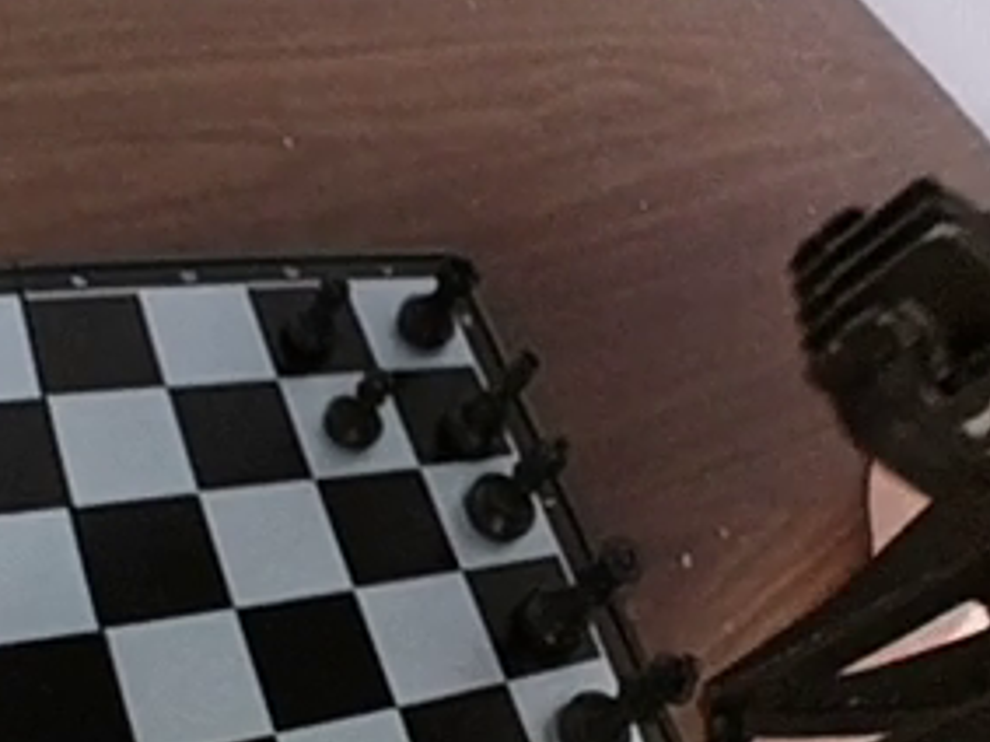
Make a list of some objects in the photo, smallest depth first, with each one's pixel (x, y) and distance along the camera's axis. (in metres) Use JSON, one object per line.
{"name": "black chess piece", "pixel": [550, 621], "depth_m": 0.293}
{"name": "black chess piece", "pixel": [498, 505], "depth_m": 0.308}
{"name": "black chess piece", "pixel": [351, 421], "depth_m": 0.308}
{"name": "black chess piece", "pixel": [309, 334], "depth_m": 0.320}
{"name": "black chess piece", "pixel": [477, 425], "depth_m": 0.322}
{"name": "black chess piece", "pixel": [428, 320], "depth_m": 0.337}

